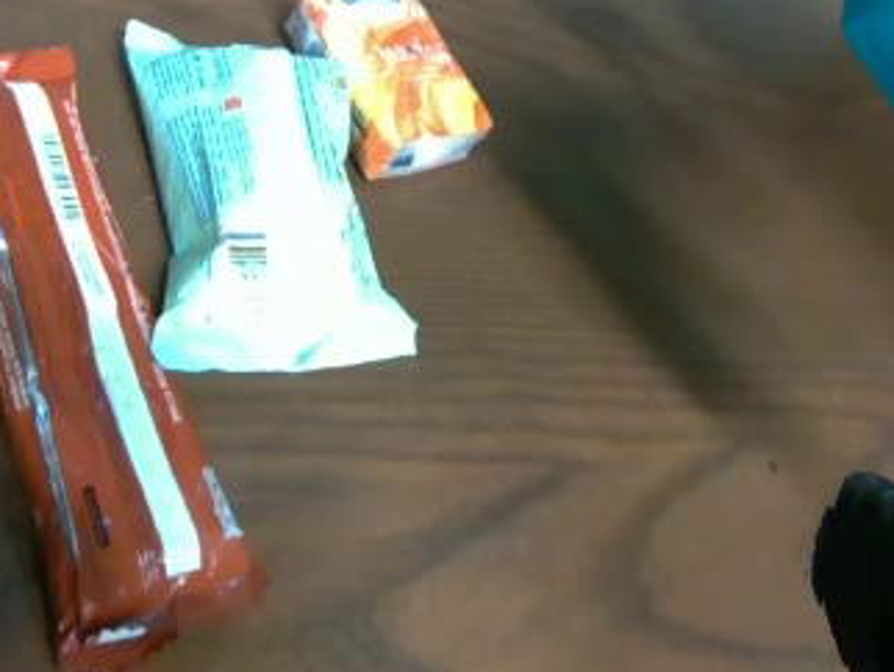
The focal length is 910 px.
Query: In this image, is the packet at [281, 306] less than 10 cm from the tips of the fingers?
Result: no
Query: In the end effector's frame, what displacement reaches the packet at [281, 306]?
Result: left: 2.7 cm; down: 6.2 cm; forward: 14.1 cm
